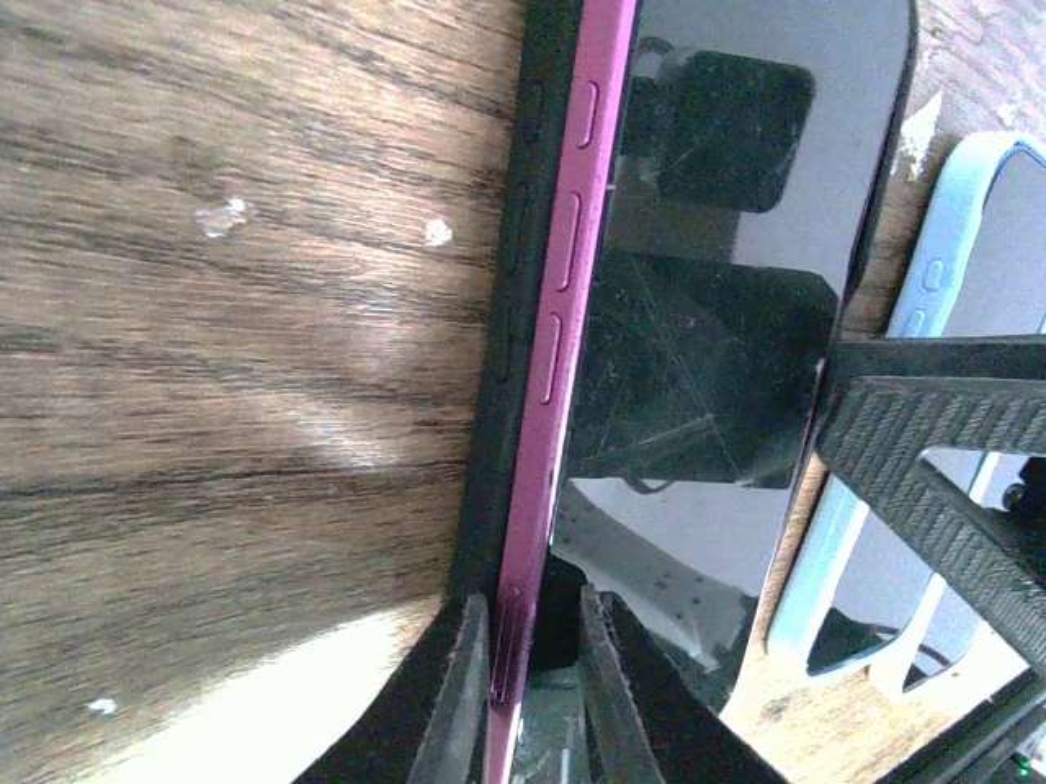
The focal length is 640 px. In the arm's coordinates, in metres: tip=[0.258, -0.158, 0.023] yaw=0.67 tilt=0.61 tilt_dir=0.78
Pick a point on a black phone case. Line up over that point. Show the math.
Black phone case: at (546, 69)
Going straight down, the gripper lands at: (533, 630)
Error right in the picture ≈ 0.009 m
Error up in the picture ≈ 0.076 m
Picture right, in the arm's axes = (cos(yaw), sin(yaw)) = (cos(0.67), sin(0.67)) = (0.784, 0.621)
Picture up, in the arm's axes = (-sin(yaw), cos(yaw)) = (-0.621, 0.784)
Move = error right * picture right + error up * picture up = 0.009 * (0.784, 0.621) + 0.076 * (-0.621, 0.784) = (-0.040, 0.065) m
Goal = tip + move = (0.258, -0.158) + (-0.040, 0.065) = (0.218, -0.093) m
Length of the move = sqrt((-0.040)^2 + 0.065^2) = 0.076 m
Lined up before moving (within 0.02 m)? 0.076 >= 0.02, so no
